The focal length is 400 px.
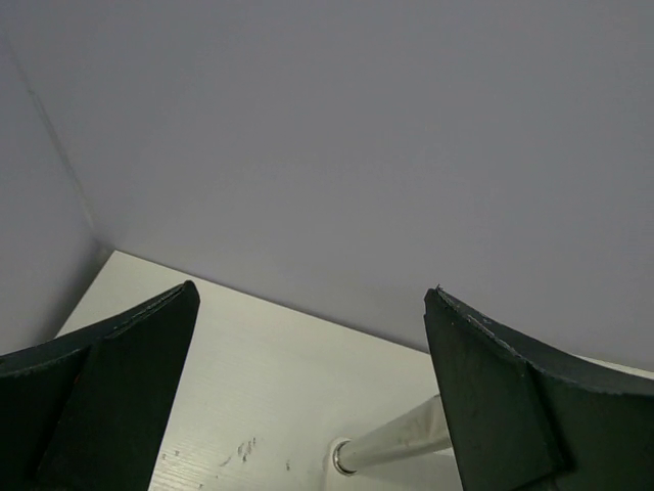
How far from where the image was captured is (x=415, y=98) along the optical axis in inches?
9.89

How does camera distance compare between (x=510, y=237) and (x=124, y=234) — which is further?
(x=124, y=234)

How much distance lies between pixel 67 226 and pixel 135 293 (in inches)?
4.26

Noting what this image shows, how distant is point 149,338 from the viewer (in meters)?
0.110

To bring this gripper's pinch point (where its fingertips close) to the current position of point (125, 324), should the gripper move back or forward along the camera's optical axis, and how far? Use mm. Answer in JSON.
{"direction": "back", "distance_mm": 49}

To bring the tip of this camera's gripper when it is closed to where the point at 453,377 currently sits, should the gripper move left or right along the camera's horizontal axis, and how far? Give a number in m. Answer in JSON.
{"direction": "right", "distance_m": 0.043}

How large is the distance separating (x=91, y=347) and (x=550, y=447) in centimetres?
9.2

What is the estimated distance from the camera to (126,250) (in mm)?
510

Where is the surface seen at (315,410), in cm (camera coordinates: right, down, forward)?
(-1.2, 18.8, 46.2)

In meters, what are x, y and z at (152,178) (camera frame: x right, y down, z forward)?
(-0.166, -0.067, 0.384)

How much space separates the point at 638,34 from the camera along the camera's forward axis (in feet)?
0.639

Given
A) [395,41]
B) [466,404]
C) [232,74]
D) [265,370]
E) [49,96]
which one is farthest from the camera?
[265,370]

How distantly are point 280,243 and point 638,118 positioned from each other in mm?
305

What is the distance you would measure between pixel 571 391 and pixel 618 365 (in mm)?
494

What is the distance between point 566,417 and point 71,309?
54.1 centimetres

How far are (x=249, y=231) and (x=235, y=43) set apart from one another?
20.1 cm

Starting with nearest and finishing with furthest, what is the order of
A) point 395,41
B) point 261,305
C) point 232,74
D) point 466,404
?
point 466,404, point 395,41, point 232,74, point 261,305

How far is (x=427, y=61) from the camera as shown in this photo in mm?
231

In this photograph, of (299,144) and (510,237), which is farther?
(510,237)

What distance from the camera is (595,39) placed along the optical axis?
201mm

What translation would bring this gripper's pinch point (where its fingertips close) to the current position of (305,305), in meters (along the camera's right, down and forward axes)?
(-0.020, 0.056, 0.367)

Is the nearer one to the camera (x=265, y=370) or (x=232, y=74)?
(x=232, y=74)

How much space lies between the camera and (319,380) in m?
0.482

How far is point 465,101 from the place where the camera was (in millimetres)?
245

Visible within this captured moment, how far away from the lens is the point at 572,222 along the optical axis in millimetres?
301

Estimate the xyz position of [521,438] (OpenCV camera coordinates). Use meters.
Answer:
(0.038, 0.037, 0.076)

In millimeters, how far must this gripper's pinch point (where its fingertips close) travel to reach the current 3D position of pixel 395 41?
162
